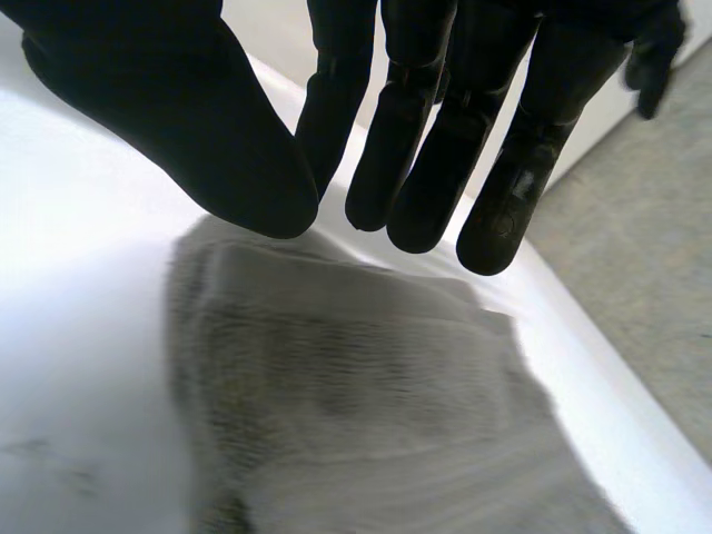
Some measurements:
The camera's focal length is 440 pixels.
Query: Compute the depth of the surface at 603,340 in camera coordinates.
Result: 0.635 metres.
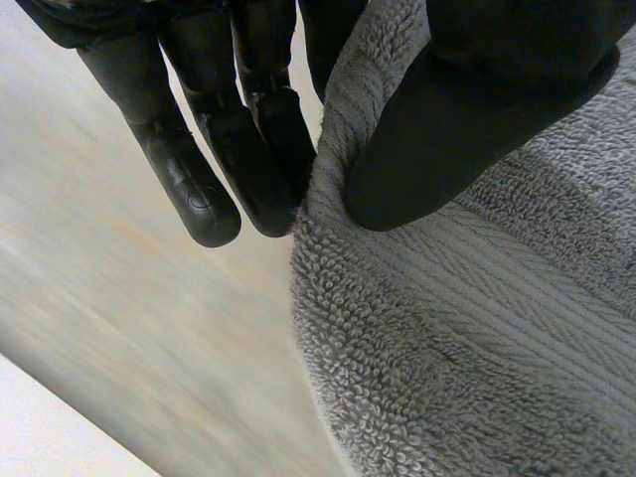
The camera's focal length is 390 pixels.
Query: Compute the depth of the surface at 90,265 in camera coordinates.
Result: 0.537 metres.
